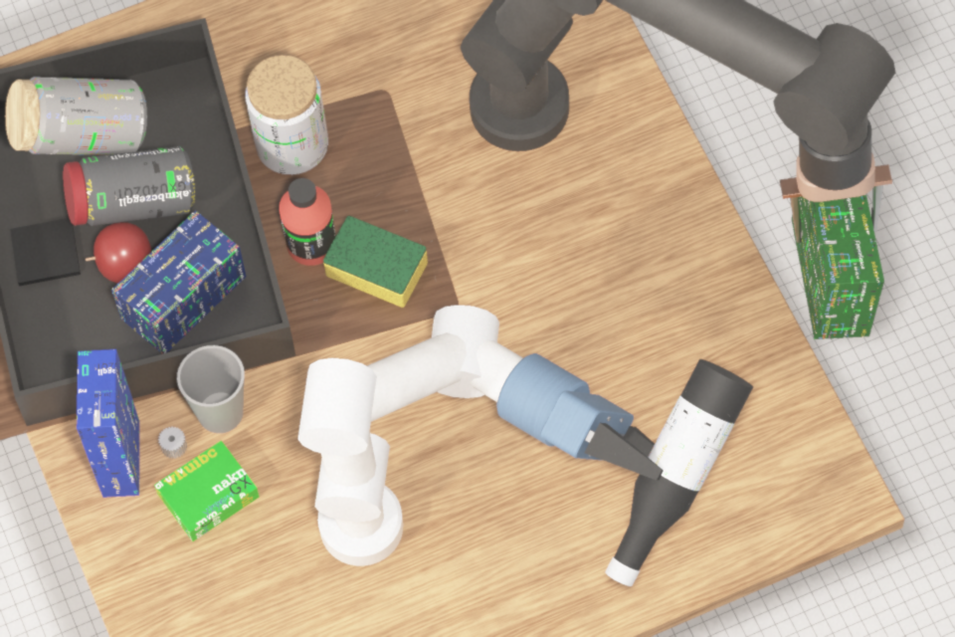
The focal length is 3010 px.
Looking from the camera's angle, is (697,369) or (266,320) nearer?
(697,369)

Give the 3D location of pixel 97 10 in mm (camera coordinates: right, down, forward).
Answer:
(-544, -442, 4312)

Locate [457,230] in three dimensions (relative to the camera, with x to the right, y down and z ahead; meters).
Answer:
(-0.023, -0.098, 3.333)

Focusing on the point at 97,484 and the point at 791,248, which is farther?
the point at 791,248

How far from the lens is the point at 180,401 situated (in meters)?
3.25

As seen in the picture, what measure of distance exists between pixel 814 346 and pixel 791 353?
2.622 feet

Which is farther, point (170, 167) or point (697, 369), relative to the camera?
point (170, 167)

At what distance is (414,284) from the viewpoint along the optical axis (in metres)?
3.29

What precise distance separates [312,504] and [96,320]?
1.068 ft

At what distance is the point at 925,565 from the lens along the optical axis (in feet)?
12.81

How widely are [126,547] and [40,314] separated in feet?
0.97

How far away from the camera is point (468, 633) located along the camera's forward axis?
3127mm

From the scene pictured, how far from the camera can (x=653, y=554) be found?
10.364ft

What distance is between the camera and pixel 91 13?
4310mm

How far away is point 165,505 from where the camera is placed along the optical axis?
3.20 m

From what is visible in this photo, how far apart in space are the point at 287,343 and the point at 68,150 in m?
0.32

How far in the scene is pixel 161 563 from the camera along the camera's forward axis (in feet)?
10.41
